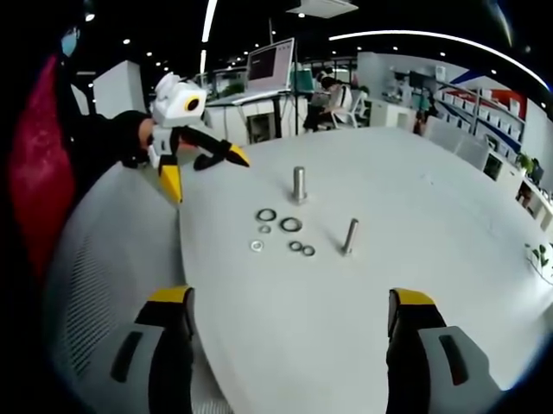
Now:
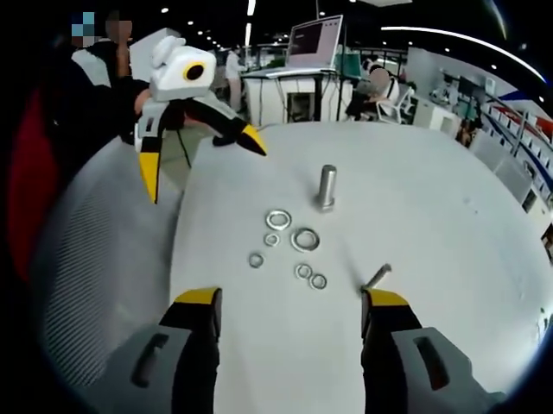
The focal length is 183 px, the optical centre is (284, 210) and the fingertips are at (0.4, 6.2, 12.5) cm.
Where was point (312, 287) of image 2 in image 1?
[303, 255]
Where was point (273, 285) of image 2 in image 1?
[273, 259]
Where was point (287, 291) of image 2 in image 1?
[285, 262]
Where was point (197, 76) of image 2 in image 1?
[194, 107]
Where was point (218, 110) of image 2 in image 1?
[208, 135]
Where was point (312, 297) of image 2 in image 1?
[304, 263]
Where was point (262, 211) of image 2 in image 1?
[252, 211]
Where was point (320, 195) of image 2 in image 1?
[294, 192]
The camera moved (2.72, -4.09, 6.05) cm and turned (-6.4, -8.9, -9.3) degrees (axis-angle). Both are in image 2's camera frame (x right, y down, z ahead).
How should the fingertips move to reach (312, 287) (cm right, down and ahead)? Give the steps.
Match in image 1: (303, 255)
Lens distortion: too large to triangulate
Estimated depth ≈ 18.1 cm
Right of the camera ≈ 3.0 cm
Down from the camera ≈ 8.2 cm
Offset = (right, down, depth) − fingertips = (3.0, 8.2, 18.1) − (0.4, 6.2, 12.5) = (2.6, 2.0, 5.6) cm
Between the fingers? no
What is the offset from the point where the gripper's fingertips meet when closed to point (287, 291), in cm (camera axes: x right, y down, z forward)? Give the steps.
Match in image 1: (285, 262)
Lens distortion: too large to triangulate
Estimated depth ≈ 17.8 cm
Right of the camera ≈ 0.3 cm
Down from the camera ≈ 8.5 cm
Offset = (right, down, depth) − fingertips = (0.3, 8.5, 17.8) − (0.4, 6.2, 12.5) = (-0.1, 2.3, 5.3) cm
Between the fingers? no
